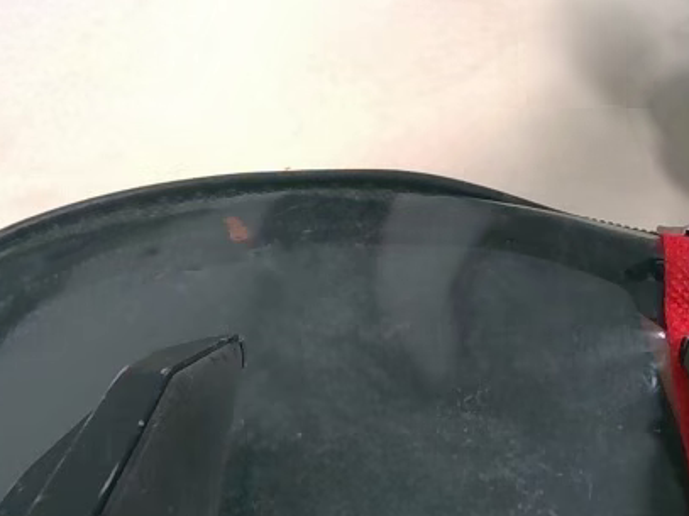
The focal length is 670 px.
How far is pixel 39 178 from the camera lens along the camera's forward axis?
0.20m

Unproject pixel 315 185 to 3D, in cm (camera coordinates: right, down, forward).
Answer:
(-0.6, -1.5, 14.6)

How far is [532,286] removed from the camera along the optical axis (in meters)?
0.12

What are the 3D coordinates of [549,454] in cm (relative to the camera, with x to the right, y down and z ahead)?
(3.2, 3.0, 10.0)

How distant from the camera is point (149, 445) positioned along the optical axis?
6.8cm

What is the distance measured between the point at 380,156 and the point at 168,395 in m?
0.12

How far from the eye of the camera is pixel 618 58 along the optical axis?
0.19 m

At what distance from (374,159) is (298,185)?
0.04 meters

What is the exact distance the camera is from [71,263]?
14.4 centimetres

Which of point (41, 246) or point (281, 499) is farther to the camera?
point (41, 246)

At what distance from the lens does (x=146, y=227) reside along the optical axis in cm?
14.7

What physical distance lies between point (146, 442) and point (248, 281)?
68mm

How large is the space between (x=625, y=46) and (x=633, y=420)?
0.450 ft

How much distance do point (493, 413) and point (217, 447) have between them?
0.04 meters

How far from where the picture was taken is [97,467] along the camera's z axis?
2.54 inches

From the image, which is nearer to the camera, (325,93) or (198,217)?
(198,217)

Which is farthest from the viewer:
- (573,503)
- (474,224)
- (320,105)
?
(320,105)

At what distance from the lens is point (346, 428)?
0.11 m

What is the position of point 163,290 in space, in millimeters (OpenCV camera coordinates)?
(-36, 7, 138)

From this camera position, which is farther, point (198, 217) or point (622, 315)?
point (198, 217)

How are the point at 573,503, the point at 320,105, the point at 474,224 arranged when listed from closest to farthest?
the point at 573,503 < the point at 474,224 < the point at 320,105

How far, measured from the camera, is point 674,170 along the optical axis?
6.26 inches
